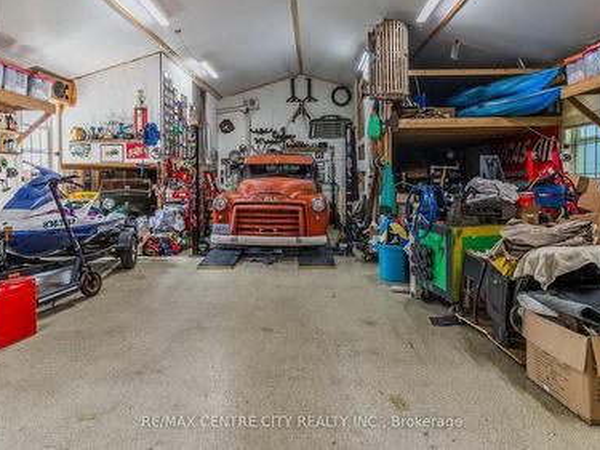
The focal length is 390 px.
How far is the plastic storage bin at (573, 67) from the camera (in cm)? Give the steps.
Edge pixels: (575, 55), (575, 82)
Actual size ≈ 27.3 cm
Size in pixels = 82 − 55 = 27 px
Distance = focal length × actual size ÷ size in pixels = 390 × 27.3 ÷ 27 = 394.3 cm
